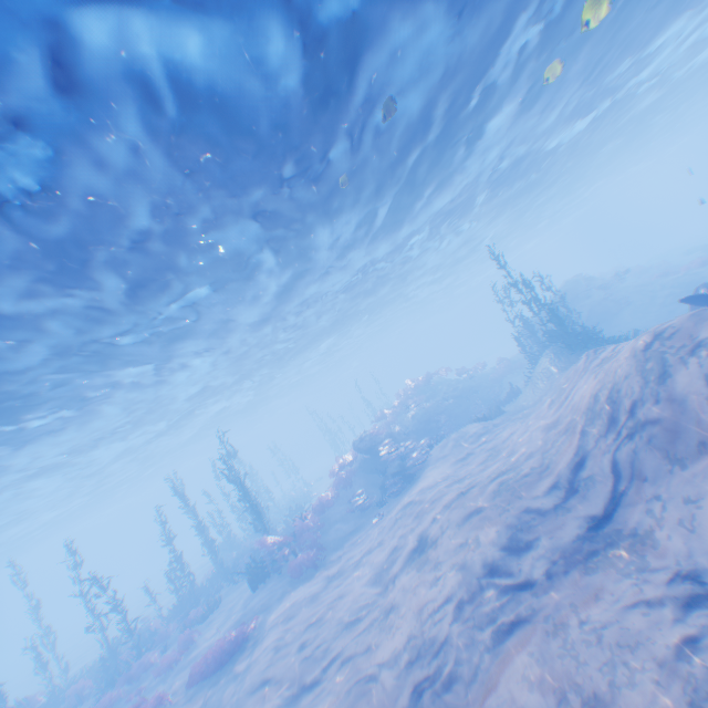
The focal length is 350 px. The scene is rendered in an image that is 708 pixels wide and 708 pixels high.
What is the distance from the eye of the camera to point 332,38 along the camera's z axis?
8.09 meters

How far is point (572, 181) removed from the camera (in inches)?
1430

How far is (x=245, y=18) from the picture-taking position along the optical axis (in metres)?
6.75

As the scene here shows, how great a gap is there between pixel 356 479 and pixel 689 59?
1355 inches

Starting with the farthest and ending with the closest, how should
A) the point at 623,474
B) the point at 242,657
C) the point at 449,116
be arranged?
1. the point at 449,116
2. the point at 242,657
3. the point at 623,474

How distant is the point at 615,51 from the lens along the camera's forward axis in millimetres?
16297

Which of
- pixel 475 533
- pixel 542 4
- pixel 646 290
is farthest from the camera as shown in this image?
pixel 646 290

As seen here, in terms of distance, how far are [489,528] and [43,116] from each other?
12617 millimetres

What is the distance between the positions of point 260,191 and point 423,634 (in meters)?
12.7

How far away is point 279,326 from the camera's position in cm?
2484

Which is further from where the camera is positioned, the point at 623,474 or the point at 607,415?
the point at 607,415

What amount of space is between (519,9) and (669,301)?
20.5 meters

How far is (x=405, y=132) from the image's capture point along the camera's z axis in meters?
12.8

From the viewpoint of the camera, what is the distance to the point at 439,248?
99.2 ft

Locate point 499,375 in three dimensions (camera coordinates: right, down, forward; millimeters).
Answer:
(12347, 1831, 30047)

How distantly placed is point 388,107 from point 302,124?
8.23 ft

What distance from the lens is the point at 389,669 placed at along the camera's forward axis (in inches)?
297

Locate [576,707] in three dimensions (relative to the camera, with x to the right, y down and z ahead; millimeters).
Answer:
(2937, 4657, 4664)

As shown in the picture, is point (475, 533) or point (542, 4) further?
point (542, 4)

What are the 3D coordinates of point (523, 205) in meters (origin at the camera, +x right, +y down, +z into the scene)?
(16.02, -14.04, 33.41)

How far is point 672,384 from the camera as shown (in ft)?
22.7

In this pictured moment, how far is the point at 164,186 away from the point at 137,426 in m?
23.7

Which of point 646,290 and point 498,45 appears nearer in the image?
point 498,45
